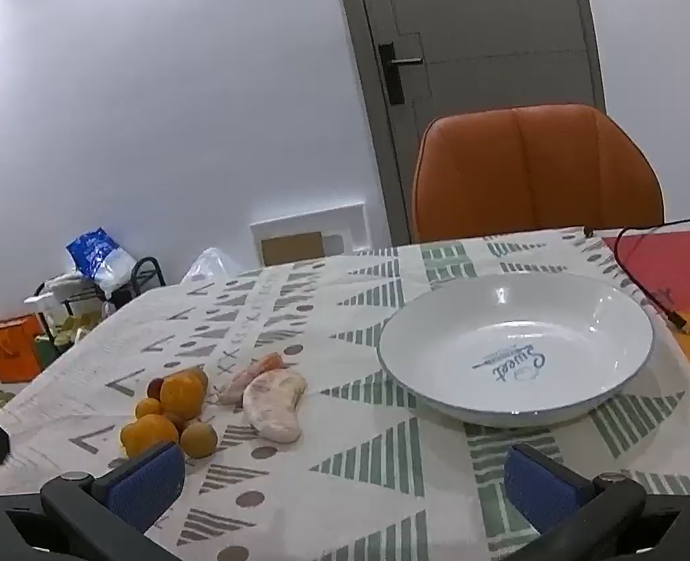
the surface at column 159, row 86 vs the surface at column 233, row 522 nearer: surface at column 233, row 522
distance from camera to the surface at column 655, row 294 (meters): 0.43
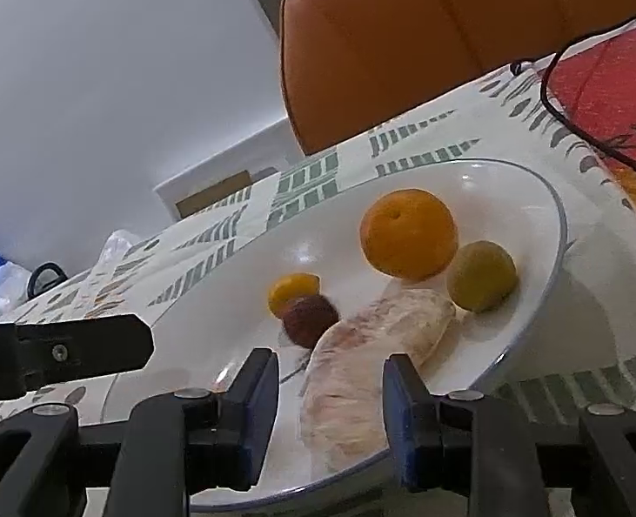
the surface at column 605, row 454 vs the surface at column 351, row 334 nearer: surface at column 605, row 454
distance from camera to the surface at column 5, row 147 (meters): 1.87
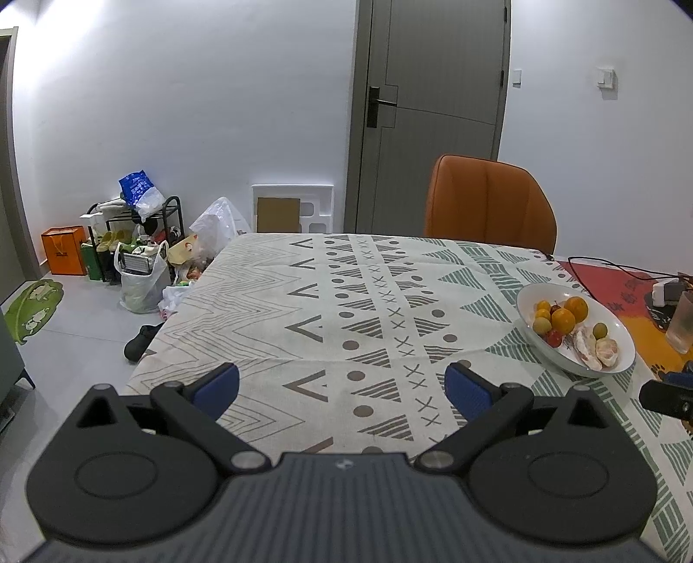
the surface at column 302, row 173 vs the surface at column 359, row 277 nearer: surface at column 359, row 277
distance from camera to the surface at column 362, row 137 (meters): 1.61
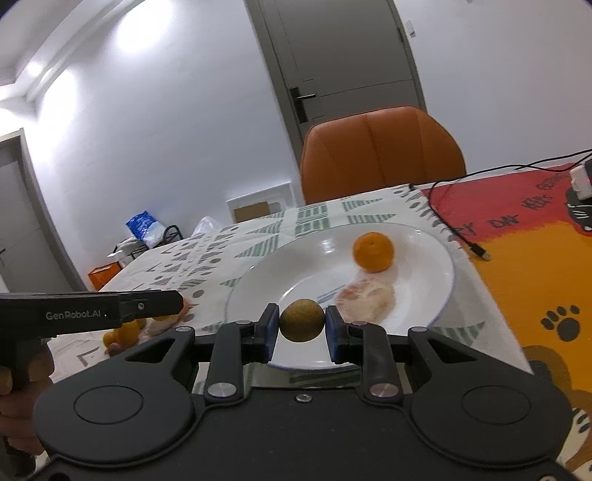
the surface at column 158, row 351 vs the surface at column 212, row 160 nearer: surface at column 158, row 351
distance from camera to the surface at column 429, row 177 (meters): 0.72
